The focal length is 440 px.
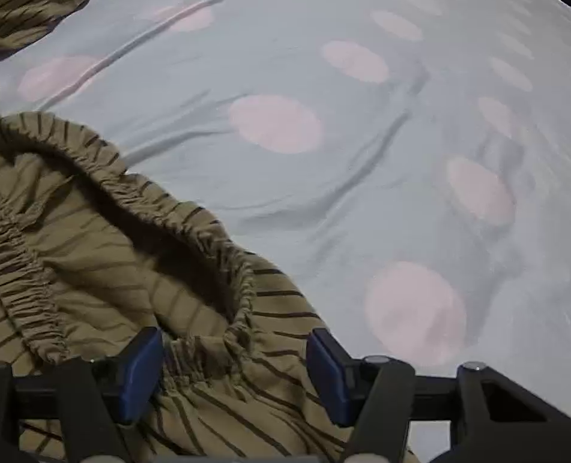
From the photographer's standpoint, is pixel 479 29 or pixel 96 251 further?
pixel 479 29

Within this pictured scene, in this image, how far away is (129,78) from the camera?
1.028 ft

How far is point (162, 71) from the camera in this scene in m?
0.326

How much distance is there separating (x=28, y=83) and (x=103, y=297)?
0.225 meters

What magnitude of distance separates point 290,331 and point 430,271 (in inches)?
5.17

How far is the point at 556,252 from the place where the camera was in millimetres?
312

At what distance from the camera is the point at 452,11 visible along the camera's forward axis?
0.598 metres

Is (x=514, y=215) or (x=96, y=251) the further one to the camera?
(x=514, y=215)

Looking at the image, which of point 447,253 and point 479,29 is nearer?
point 447,253

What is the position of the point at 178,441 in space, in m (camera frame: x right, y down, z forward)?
(-0.037, 0.077, 0.147)

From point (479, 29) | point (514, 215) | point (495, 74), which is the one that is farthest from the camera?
point (479, 29)

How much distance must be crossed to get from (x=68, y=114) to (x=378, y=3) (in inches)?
16.94

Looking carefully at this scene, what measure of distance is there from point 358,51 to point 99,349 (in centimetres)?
37.8

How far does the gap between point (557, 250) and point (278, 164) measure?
236 mm

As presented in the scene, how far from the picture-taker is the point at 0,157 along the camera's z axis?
20.7cm

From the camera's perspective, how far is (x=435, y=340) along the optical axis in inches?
9.40

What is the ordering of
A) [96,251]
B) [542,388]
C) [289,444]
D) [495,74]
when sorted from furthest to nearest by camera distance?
[495,74] → [542,388] → [96,251] → [289,444]

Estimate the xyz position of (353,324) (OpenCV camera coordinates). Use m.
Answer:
(0.037, 0.050, 0.233)

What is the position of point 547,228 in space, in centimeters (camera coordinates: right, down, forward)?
(22.1, -0.2, 32.7)

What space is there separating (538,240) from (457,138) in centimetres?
11.4

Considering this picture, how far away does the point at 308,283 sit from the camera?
243 mm

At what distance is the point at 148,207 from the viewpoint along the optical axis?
0.184 meters

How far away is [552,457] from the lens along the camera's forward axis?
0.053 metres
